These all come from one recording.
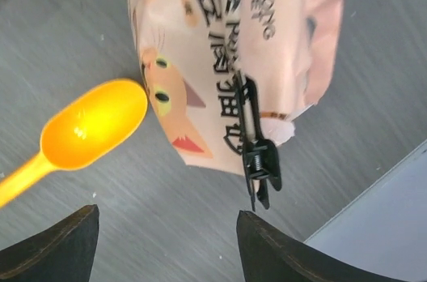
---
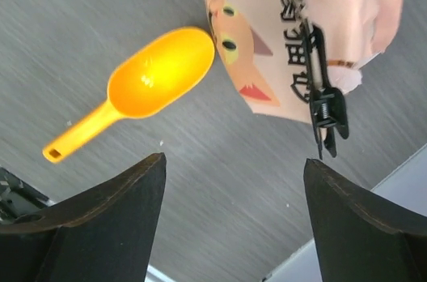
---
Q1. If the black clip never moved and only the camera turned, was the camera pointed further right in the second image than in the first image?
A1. no

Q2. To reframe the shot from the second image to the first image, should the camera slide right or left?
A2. right

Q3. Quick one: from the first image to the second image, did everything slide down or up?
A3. up

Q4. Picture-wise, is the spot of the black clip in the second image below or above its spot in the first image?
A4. above

